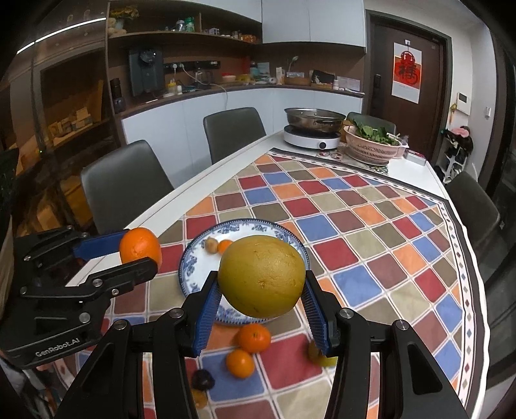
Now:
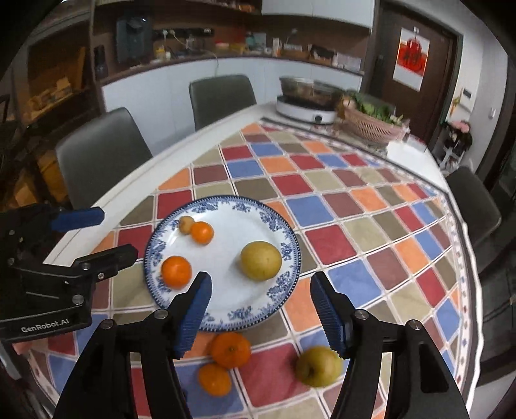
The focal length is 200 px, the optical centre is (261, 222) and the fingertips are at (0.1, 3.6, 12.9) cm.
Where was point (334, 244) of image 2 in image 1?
[338, 254]
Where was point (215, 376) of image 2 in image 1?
[240, 362]
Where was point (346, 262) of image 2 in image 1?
[348, 268]
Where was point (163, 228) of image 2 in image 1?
[193, 246]
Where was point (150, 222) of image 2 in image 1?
[181, 242]
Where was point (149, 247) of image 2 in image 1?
[182, 261]
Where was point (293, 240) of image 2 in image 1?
[303, 252]
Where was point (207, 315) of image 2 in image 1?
[234, 311]
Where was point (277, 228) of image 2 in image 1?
[289, 243]
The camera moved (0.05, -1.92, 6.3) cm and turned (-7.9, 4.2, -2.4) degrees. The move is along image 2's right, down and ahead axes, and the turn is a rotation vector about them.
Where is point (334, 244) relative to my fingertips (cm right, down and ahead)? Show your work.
Same point in image 1: (338, 254)
Lens distortion: too large to triangulate
Depth ≈ 29.4 cm
Right of the camera ≈ 11.4 cm
Down from the camera ≈ 3.5 cm
Offset = (right, down, depth) - fingertips = (11.4, 3.5, 29.4) - (0.1, 3.6, 12.9) = (11.3, -0.1, 16.5) cm
Between the fingers? no
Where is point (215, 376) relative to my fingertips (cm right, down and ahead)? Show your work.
Same point in image 1: (240, 362)
Lens distortion: too large to triangulate
Depth ≈ 14.4 cm
Right of the camera ≈ -4.3 cm
Down from the camera ≈ 14.7 cm
Offset = (right, down, depth) - fingertips = (-4.3, 14.7, 14.4) - (0.1, 3.6, 12.9) = (-4.4, 11.1, 1.5) cm
Between the fingers? no
